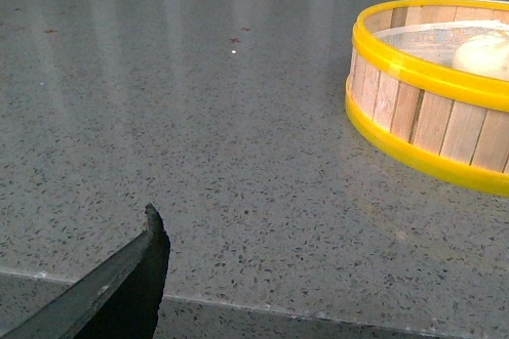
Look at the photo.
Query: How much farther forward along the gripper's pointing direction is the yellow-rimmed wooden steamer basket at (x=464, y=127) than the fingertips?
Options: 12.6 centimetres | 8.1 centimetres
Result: 12.6 centimetres
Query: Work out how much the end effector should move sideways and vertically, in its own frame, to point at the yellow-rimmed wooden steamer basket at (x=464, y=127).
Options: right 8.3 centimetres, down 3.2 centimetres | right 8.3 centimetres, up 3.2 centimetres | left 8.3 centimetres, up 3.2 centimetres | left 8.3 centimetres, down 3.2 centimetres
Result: right 8.3 centimetres, down 3.2 centimetres
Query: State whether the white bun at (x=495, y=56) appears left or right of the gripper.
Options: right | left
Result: right
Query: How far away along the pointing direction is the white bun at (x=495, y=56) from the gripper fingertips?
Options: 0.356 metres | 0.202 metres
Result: 0.202 metres
